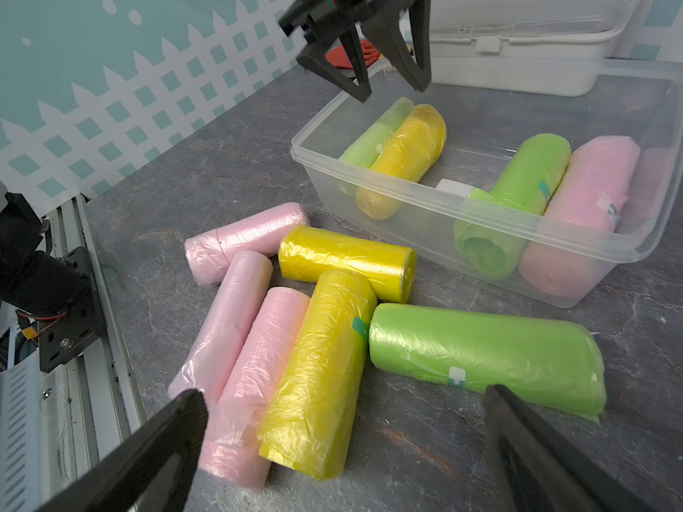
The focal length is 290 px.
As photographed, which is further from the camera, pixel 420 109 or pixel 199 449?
pixel 420 109

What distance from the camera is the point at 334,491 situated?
20.4 cm

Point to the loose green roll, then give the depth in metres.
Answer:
(484, 349), 0.193 metres

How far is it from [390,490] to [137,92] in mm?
749

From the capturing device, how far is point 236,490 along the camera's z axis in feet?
0.720

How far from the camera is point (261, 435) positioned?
18.6cm

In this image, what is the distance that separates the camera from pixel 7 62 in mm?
453

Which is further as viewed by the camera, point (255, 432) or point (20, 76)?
point (20, 76)

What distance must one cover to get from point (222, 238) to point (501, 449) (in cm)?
30.4

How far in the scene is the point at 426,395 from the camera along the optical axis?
224mm

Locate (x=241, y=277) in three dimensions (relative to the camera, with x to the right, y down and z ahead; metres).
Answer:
(-0.098, 0.020, 0.282)

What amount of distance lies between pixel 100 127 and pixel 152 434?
0.710 m

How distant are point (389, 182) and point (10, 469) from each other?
16.82 inches

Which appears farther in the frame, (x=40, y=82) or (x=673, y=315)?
(x=40, y=82)

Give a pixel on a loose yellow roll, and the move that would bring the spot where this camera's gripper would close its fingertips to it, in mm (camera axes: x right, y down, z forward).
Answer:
(319, 371), offset (-16, 27, 105)

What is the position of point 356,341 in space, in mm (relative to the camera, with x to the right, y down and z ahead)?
(11, 60, 220)

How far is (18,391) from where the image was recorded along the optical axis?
0.324m

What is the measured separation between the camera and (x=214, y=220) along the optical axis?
0.422 m

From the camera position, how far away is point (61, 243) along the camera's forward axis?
49.3cm
